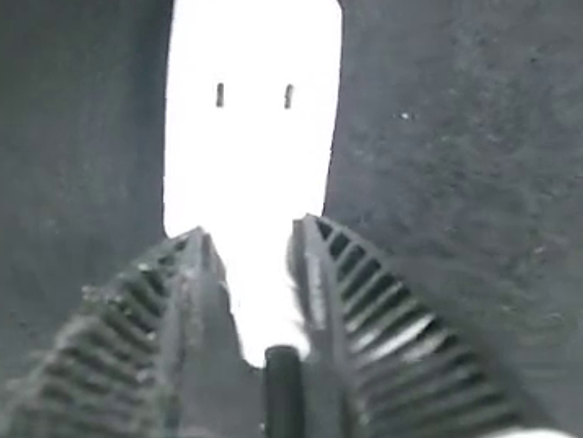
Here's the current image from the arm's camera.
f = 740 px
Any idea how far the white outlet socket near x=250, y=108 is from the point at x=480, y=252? about 0.06 metres
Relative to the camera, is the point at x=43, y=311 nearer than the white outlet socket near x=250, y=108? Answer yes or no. no
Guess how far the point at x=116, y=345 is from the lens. about 0.10 metres
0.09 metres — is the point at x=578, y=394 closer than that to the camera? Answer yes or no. no
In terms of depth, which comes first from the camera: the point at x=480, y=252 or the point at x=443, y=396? the point at x=443, y=396
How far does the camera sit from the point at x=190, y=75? about 0.12 metres
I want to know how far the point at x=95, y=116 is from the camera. about 0.14 metres
